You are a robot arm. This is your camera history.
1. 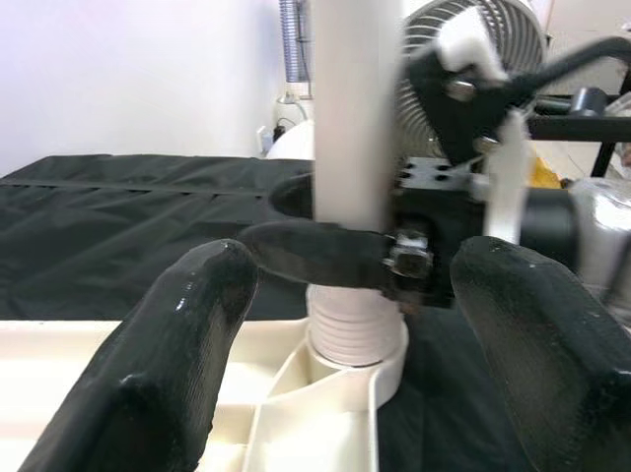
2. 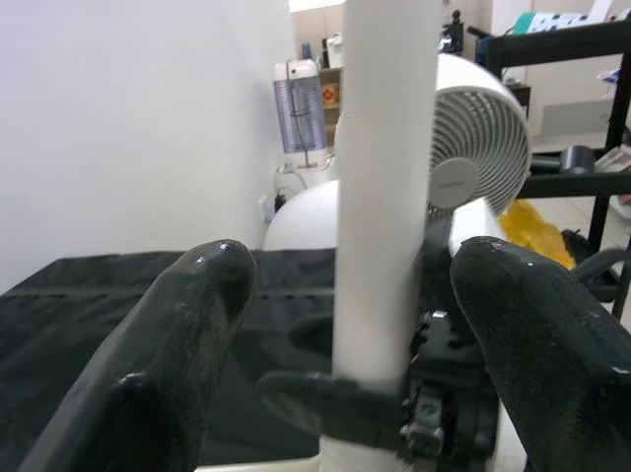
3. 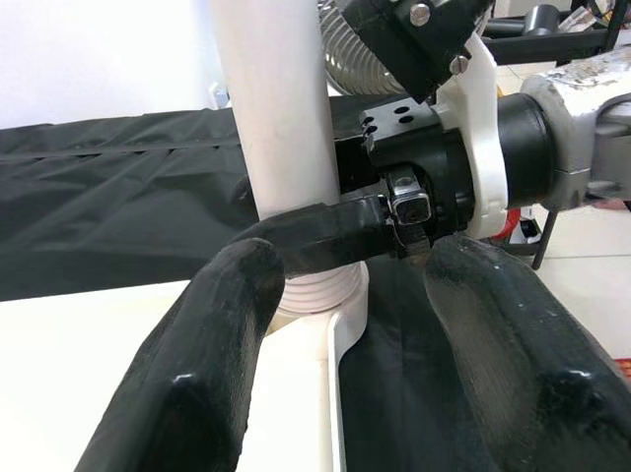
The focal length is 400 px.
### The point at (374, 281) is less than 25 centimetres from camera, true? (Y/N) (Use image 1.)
Y

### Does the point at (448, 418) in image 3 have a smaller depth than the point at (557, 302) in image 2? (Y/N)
N

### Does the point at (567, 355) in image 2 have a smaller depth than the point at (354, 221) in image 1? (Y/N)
Y

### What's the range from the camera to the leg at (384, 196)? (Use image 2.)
13.8 centimetres

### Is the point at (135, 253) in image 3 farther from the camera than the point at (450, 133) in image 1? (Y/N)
Y

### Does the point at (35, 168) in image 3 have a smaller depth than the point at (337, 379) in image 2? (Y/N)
N

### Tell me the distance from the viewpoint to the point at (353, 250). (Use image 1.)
14.7 centimetres

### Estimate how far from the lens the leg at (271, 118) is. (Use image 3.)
14.5 centimetres

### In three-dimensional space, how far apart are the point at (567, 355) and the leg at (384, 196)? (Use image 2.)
8.5 centimetres

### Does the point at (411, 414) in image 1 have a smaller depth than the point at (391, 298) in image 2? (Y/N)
N

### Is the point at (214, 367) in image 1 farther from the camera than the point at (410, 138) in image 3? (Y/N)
N

